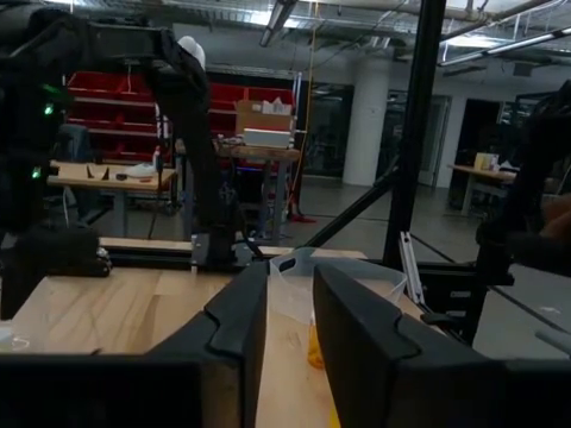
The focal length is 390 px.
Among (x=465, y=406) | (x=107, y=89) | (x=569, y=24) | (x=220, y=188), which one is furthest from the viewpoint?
(x=569, y=24)

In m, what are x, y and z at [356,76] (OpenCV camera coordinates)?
(0.909, -1.777, 5.056)

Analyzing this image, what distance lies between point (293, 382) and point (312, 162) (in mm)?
4755

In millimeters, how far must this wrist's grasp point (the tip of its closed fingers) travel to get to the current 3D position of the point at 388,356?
49

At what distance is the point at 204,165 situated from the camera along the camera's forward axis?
661 mm

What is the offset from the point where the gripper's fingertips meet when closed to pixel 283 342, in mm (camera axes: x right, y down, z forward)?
(-6, 162, 430)

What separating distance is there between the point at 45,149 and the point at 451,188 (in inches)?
212.36

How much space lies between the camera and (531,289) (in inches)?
133.26

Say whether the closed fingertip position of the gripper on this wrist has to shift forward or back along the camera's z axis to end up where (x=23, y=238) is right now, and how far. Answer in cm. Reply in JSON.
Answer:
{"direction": "forward", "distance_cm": 20.5}

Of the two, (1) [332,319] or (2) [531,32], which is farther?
(2) [531,32]

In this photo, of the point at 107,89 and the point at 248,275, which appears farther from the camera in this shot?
the point at 107,89

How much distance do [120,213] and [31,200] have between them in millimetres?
2640

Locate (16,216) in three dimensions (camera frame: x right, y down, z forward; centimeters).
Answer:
(-23.1, 0.3, 31.3)

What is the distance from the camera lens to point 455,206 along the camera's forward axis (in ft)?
16.885

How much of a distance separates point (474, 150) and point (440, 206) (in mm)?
827

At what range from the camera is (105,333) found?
50.2 cm

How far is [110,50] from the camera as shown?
1.336 ft

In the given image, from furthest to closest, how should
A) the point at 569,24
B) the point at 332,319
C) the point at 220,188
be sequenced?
the point at 569,24 → the point at 220,188 → the point at 332,319

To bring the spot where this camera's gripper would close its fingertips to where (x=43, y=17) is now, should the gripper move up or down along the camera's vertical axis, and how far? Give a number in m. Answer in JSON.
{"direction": "up", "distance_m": 0.190}

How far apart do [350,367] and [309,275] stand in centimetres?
66.1

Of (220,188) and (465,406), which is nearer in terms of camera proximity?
(465,406)

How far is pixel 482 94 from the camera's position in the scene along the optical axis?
5181mm

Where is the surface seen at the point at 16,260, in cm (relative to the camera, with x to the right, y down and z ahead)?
(-23.3, 4.1, 31.5)

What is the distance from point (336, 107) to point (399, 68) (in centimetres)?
97.7

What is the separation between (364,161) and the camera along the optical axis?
520.4 centimetres

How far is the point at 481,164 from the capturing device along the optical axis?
4.910 m

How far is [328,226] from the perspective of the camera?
0.816 m
